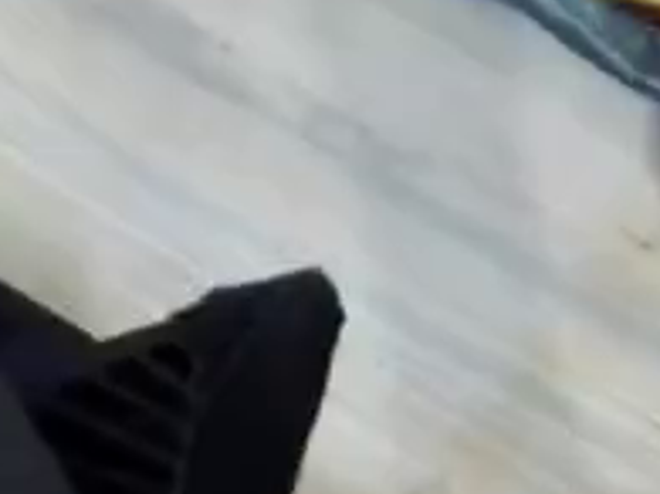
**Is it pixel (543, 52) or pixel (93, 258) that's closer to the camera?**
pixel (543, 52)

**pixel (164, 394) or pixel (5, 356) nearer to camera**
pixel (164, 394)

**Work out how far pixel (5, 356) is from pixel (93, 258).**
approximately 61mm

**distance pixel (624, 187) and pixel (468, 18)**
approximately 86mm

